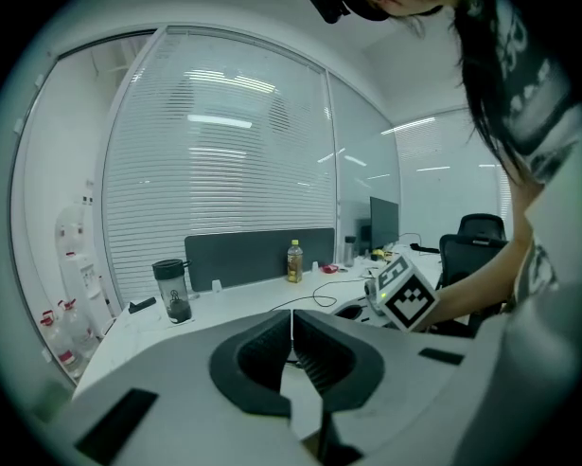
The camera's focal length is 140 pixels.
Estimate depth: the surface at x=319, y=265. (Unit: cm) Roughly is fine. Digits only.
86
Between the surface at x=319, y=265 and the surface at x=224, y=240, what's the distance, in cm? Roughly is fine. Digits only.
57
At what distance from the camera does the surface at x=179, y=296 appear, in cm? Roughly is fine. Digits only.
35
